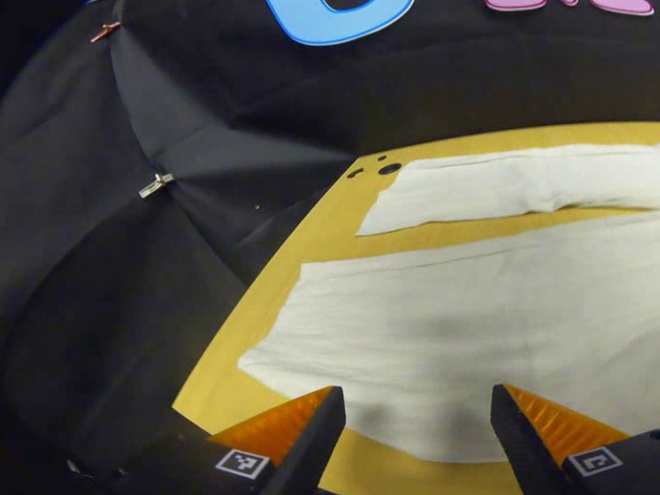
Query: Estimate depth: pixel column 444, row 404. In m, please. Format: JSON
Result: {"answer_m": 0.191}
Query: What is the depth value of pixel column 560, row 163 (m)? Format: JSON
Result: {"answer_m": 0.359}
Query: I want the one farther from the camera, pixel column 468, row 388 or pixel column 350, row 46. Format: JSON
Result: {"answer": "pixel column 350, row 46"}
Query: I'd like to know which is nearer the camera: pixel column 228, row 162 or pixel column 415, row 241. Format: JSON
Result: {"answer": "pixel column 415, row 241"}
Query: What is the distance between pixel column 468, row 388 and pixel column 228, row 162, measured point to point (m)? Format: JSON
Result: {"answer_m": 0.785}
